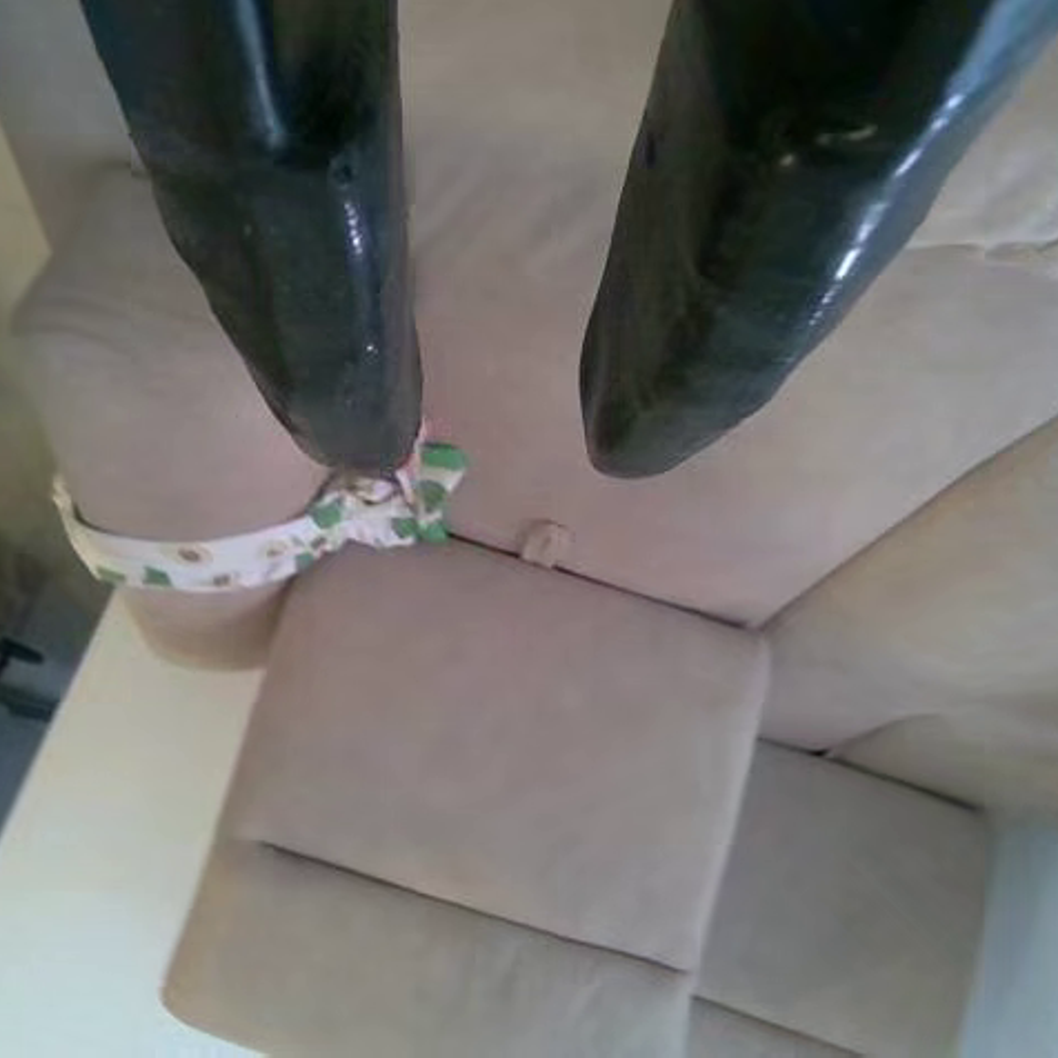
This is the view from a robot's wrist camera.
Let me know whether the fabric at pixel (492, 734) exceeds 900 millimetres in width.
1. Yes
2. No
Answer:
2
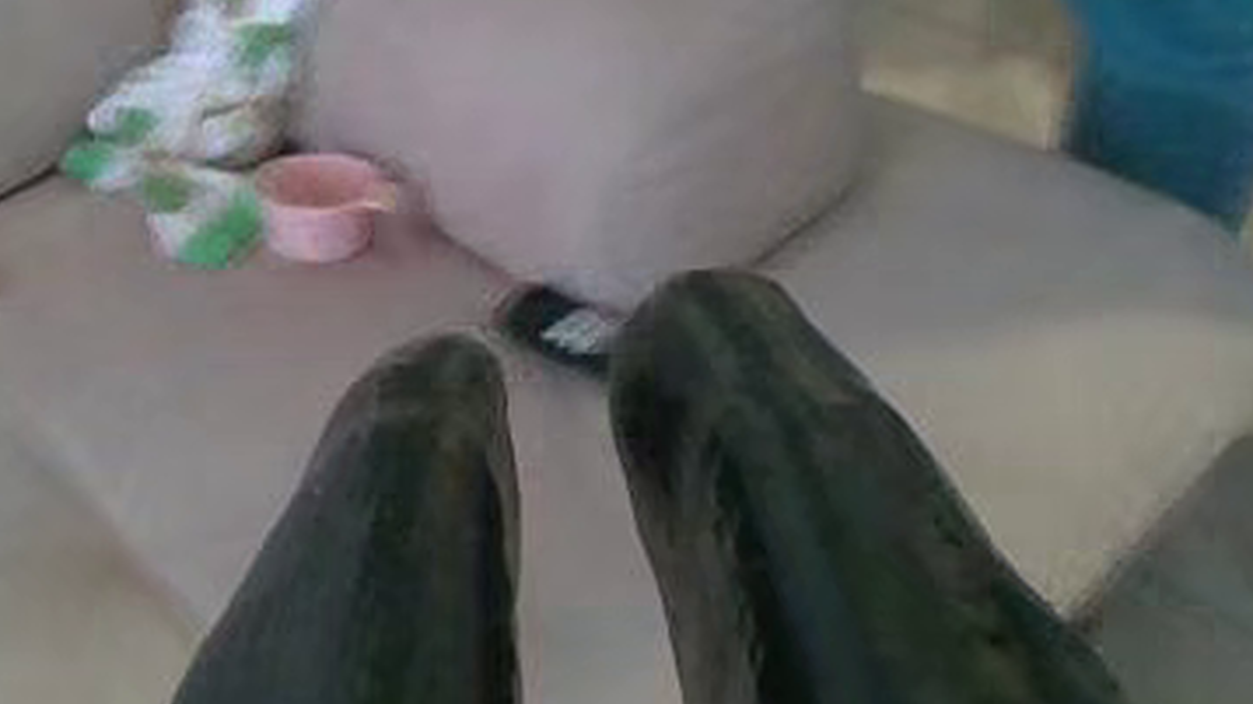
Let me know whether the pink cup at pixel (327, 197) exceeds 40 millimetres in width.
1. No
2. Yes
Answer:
2
